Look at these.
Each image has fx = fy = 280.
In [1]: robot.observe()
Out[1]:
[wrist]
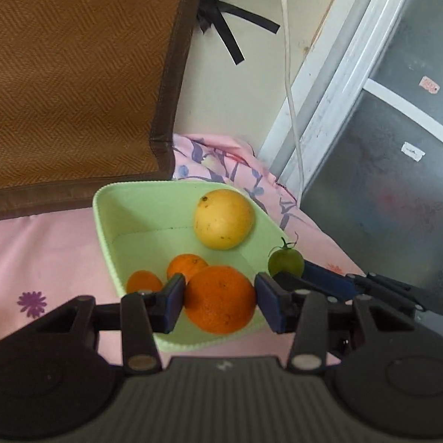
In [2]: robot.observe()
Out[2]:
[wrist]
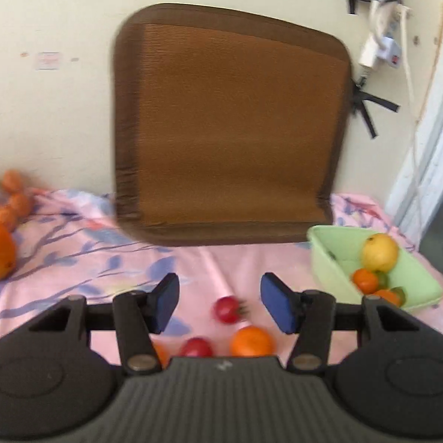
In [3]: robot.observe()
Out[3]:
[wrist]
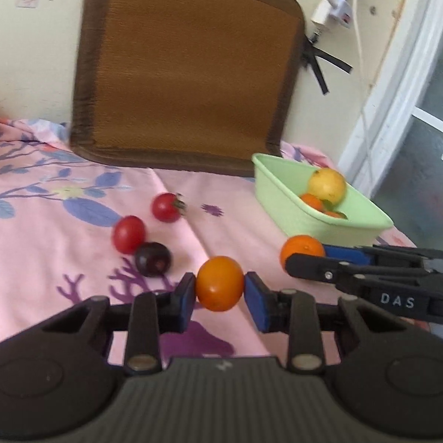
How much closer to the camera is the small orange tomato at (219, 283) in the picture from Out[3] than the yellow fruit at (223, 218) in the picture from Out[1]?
0.129 metres.
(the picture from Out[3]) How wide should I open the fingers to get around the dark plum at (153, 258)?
0.029 metres.
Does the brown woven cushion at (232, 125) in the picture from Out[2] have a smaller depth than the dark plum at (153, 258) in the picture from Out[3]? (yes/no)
No.
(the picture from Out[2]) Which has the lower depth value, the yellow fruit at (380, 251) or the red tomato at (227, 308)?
The red tomato.
